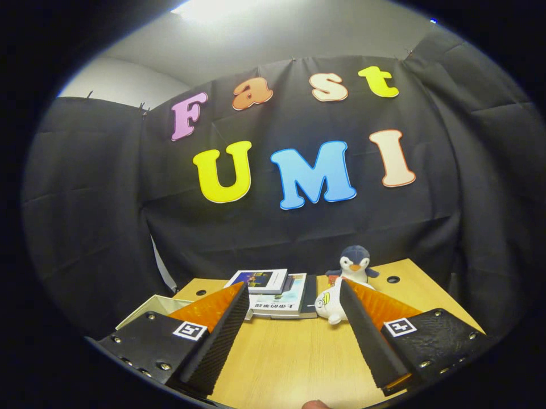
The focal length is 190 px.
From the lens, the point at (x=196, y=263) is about 100 centimeters away.
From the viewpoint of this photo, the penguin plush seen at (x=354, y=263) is 51 centimeters away.
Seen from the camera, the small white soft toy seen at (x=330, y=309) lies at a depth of 43 centimeters.
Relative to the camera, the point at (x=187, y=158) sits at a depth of 95 centimeters.
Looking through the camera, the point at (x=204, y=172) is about 93 centimeters away.
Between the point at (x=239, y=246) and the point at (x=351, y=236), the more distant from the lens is the point at (x=239, y=246).
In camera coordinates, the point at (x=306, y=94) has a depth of 75 centimeters.
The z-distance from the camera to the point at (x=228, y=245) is 94 centimeters.
